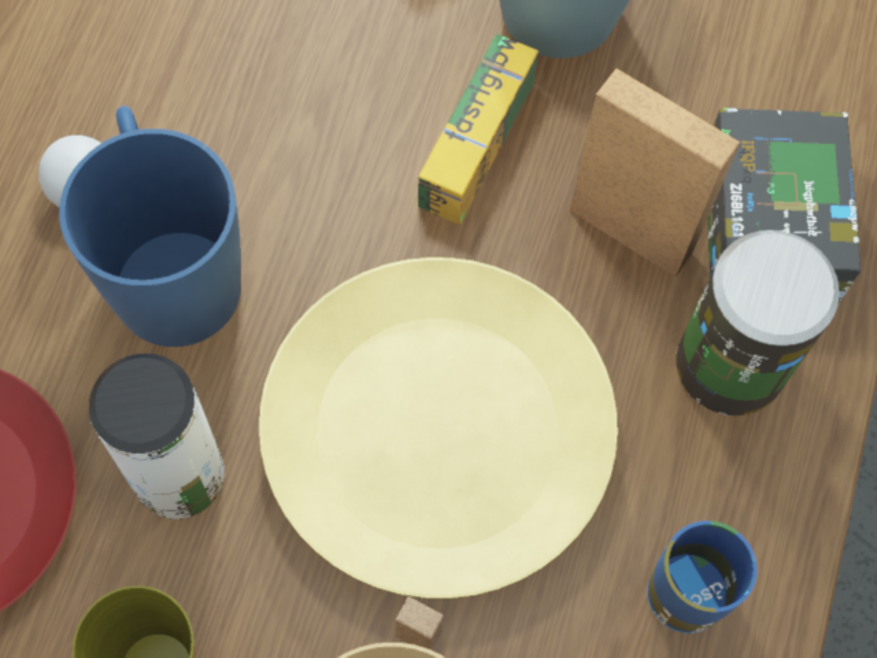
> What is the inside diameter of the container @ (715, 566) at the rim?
44 mm
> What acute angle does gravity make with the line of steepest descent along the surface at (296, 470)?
60 deg
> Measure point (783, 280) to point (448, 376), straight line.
209 mm
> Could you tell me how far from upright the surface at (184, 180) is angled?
4 deg
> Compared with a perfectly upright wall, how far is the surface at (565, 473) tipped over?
61 deg
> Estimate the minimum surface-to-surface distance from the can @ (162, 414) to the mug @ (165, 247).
46 mm
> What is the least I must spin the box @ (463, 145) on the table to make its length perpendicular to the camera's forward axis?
65 deg
